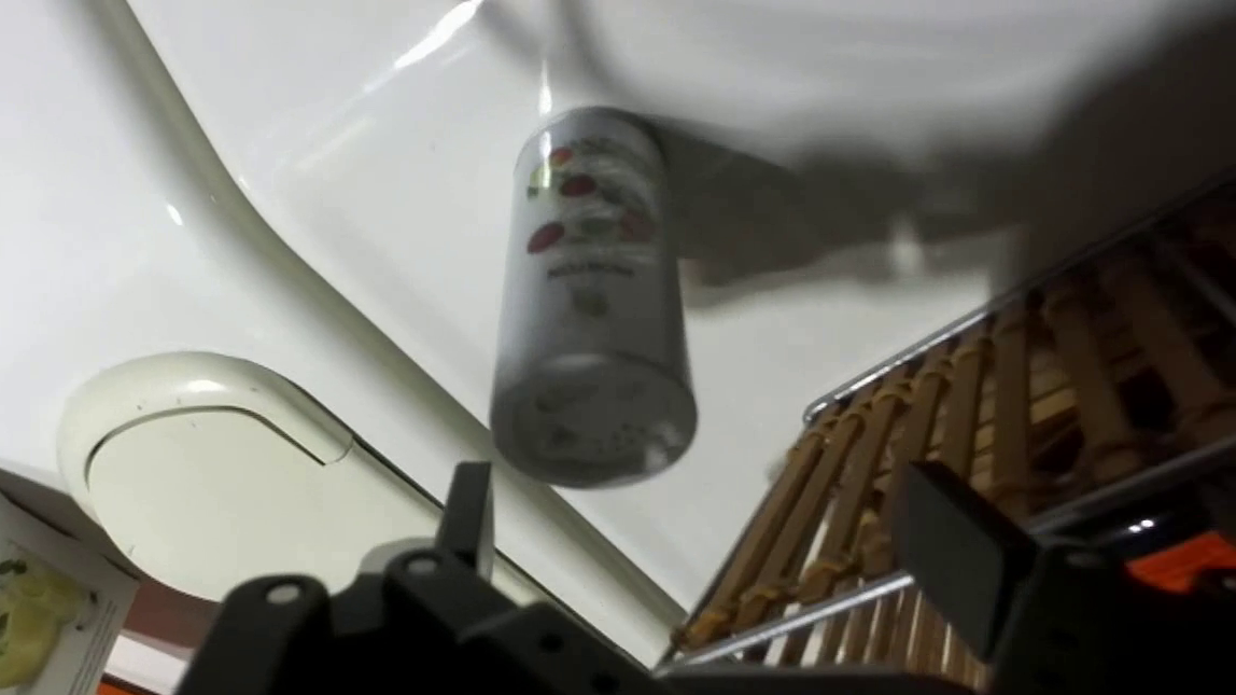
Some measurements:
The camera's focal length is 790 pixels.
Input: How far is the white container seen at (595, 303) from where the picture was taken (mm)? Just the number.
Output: 154
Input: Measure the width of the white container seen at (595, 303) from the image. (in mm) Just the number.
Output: 38
